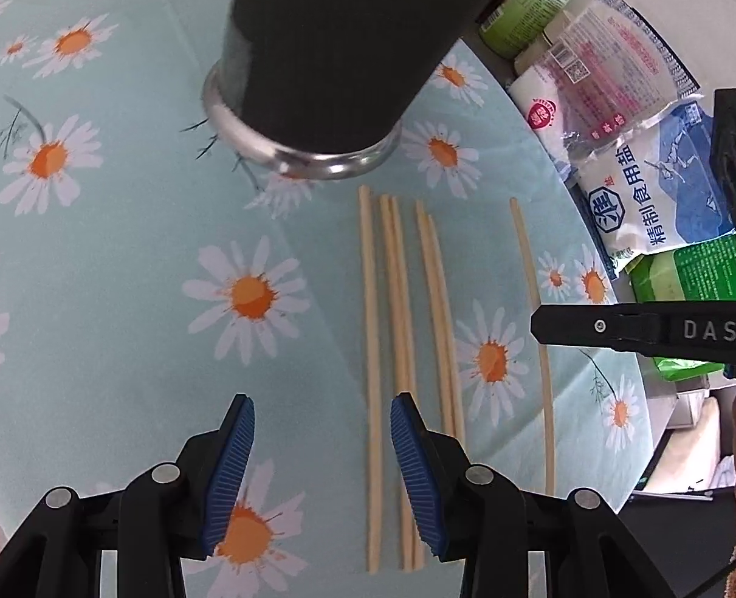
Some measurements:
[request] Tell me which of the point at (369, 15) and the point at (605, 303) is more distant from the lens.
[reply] The point at (605, 303)
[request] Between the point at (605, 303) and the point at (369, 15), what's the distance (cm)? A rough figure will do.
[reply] Approximately 27 cm
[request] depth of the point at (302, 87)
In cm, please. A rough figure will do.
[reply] Approximately 14 cm
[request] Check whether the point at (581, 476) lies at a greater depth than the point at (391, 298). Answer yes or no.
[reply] Yes
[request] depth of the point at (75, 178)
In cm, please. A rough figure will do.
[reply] Approximately 13 cm
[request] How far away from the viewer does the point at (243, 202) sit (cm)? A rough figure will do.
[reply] Approximately 17 cm
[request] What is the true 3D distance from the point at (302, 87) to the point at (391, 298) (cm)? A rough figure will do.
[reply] Approximately 11 cm
